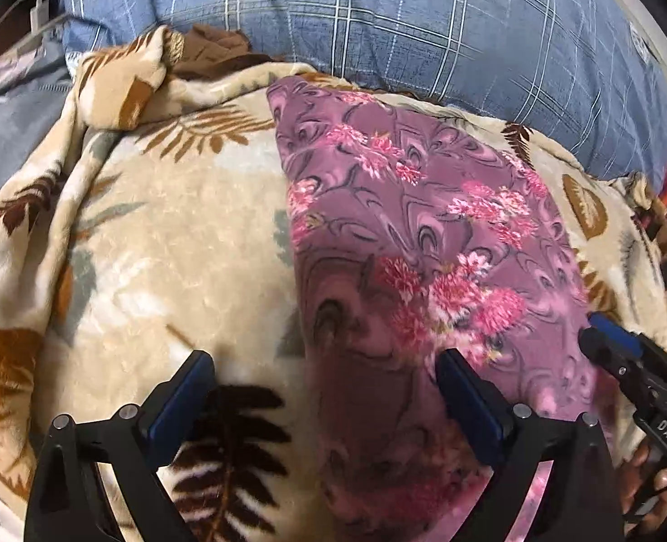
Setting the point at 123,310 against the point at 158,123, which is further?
the point at 158,123

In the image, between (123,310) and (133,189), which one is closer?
(123,310)

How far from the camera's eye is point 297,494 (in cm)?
9.8

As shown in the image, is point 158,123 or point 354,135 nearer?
point 354,135

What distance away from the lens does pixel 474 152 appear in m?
0.162

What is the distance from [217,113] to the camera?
0.215 meters

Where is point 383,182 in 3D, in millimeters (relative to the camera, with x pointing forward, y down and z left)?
(132, -44, -25)

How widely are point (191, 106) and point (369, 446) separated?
0.945 ft

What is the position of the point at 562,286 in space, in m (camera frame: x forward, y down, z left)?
(0.122, 0.009, -0.134)

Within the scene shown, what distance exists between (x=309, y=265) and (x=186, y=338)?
0.075m

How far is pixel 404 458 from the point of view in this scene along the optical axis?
80 millimetres

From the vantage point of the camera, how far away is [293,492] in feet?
0.324

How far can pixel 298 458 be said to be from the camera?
108 millimetres

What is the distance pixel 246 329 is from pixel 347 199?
7.9cm

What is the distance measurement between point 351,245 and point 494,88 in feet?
1.207

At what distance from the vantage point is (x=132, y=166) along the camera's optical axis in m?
0.170

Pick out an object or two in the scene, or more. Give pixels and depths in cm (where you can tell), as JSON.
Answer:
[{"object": "leaf-print blanket", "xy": [166, 258], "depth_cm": 14.2}, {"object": "blue checked pillow", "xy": [428, 36]}, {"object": "purple flowered cloth", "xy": [428, 258], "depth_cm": 11.9}]

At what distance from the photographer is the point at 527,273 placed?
0.399 feet
